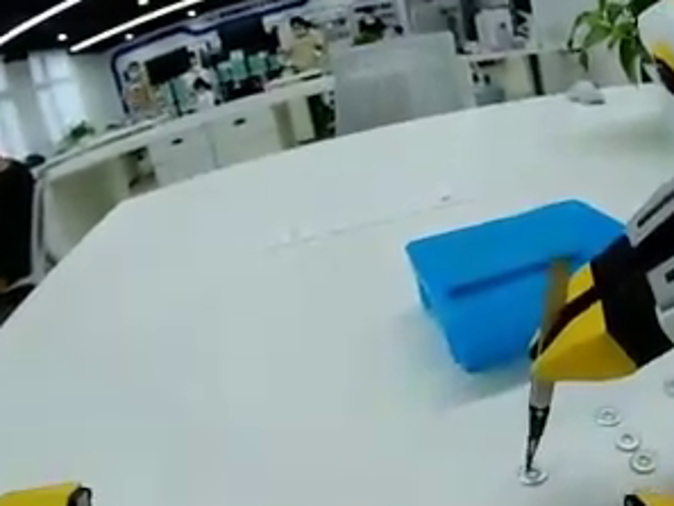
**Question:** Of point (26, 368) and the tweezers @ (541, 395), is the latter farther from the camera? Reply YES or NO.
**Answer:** NO

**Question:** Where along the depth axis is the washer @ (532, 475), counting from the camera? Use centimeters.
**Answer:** 22.6 centimeters

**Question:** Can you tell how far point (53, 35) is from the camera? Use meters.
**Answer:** 4.749 meters

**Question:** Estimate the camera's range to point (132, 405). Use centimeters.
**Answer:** 37.2 centimeters

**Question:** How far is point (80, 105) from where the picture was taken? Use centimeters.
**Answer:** 534.4 centimeters

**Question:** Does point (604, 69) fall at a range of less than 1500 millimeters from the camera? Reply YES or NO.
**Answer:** NO

